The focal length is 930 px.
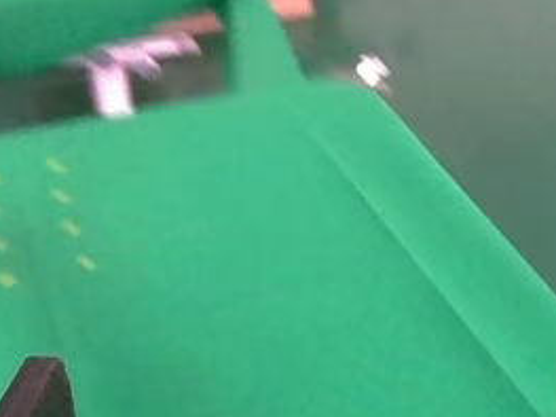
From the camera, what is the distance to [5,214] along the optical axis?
0.871 meters

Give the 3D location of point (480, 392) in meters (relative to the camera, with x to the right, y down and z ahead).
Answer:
(0.143, 0.130, 0.636)

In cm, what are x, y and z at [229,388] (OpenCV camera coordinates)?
(-3.5, 13.1, 66.3)

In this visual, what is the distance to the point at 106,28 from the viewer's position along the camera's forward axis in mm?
1336

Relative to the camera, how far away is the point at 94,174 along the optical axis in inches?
35.97

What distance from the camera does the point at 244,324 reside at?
0.715 m

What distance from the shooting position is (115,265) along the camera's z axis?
0.794m

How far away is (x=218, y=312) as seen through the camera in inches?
28.75

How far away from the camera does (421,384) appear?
64.7 cm

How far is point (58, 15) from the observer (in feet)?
4.304

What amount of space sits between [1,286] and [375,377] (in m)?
0.335

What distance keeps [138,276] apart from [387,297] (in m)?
0.210

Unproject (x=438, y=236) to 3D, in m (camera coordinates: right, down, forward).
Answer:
(0.136, 0.024, 0.780)

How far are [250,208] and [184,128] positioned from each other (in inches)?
6.52

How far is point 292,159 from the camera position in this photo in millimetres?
895
